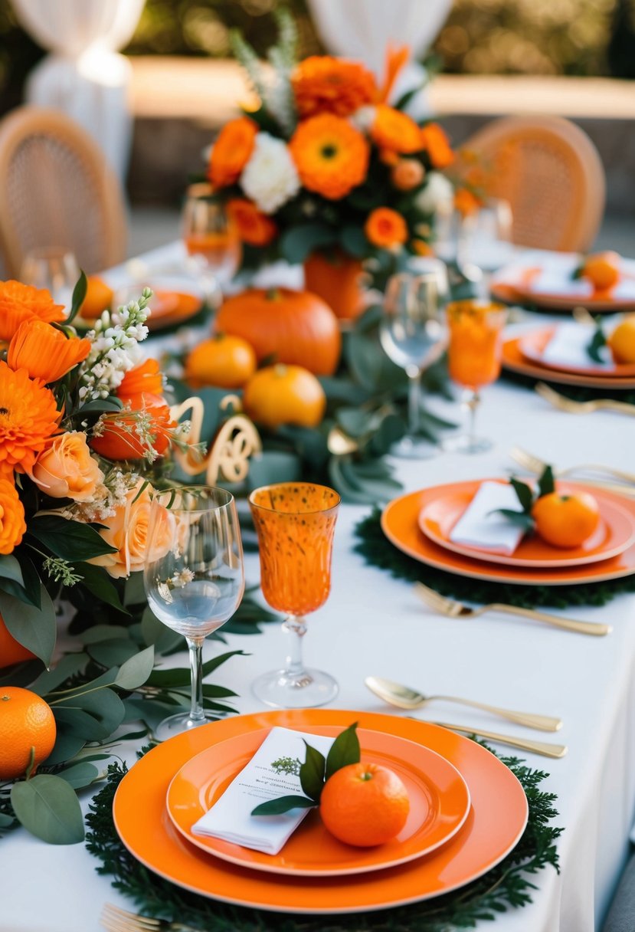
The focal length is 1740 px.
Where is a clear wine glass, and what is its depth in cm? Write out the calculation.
Pixel: (194, 577)
Edge pixels: (186, 730), (195, 487)
Apparent size = sqrt((195 - 186)**2 + (730 - 487)**2) = 243 px
Actual size ~ 18.4 cm
Distance = focal length * actual size / apparent size = 1740 * 18.4 / 243 = 131.8 cm
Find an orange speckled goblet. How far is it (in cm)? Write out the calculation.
Pixel: (294, 581)
Edge pixels: (294, 482), (296, 707)
Apparent size = sqrt((296 - 294)**2 + (707 - 482)**2) = 225 px
Actual size ~ 18.2 cm
Distance = focal length * actual size / apparent size = 1740 * 18.2 / 225 = 140.7 cm
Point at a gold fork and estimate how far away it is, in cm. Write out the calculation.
Pixel: (508, 611)
Edge pixels: (420, 598), (610, 629)
Apparent size = sqrt((610 - 420)**2 + (629 - 598)**2) = 193 px
Actual size ~ 17.3 cm
Distance = focal length * actual size / apparent size = 1740 * 17.3 / 193 = 156.0 cm
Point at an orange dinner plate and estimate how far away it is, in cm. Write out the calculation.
Pixel: (328, 891)
Edge pixels: (116, 821), (526, 821)
Apparent size = 526 - 116 = 410 px
Actual size ~ 28.5 cm
Distance = focal length * actual size / apparent size = 1740 * 28.5 / 410 = 121.0 cm
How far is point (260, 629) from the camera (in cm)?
153.9
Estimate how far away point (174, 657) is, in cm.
148.5
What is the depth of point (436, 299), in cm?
197.7
